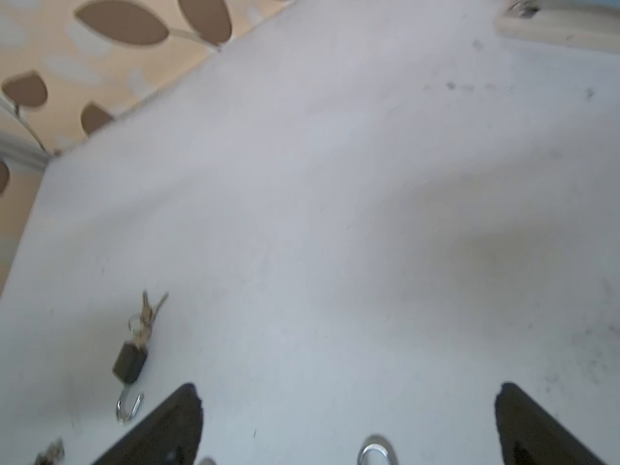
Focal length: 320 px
depth check: pixel column 11, row 161 vs pixel column 361, row 24, which is farther
Answer in JSON.
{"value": "pixel column 11, row 161"}

Checking: how far is pixel column 445, row 163 from my camera right now, in cm? Round it. Answer in JSON.
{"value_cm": 22}

Pixel column 515, row 408 or pixel column 439, row 156: which one is nearer the camera? Answer in JSON.
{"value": "pixel column 515, row 408"}

Tell me the distance from the viewpoint to pixel column 304, row 110. [cm] Round it. Answer in JSON.
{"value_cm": 33}

what depth is pixel column 326, row 298 at
[cm] Round it. Answer in JSON.
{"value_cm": 25}

